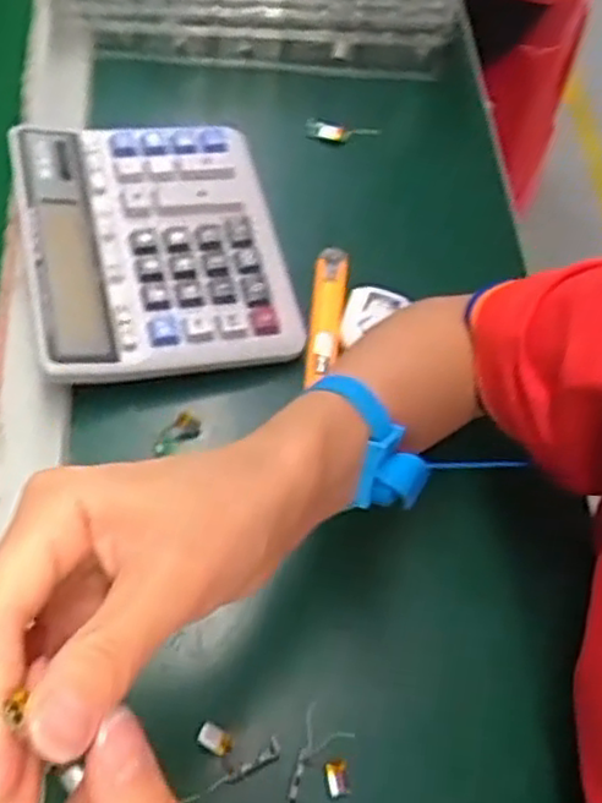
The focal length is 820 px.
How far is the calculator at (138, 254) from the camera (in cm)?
51.0
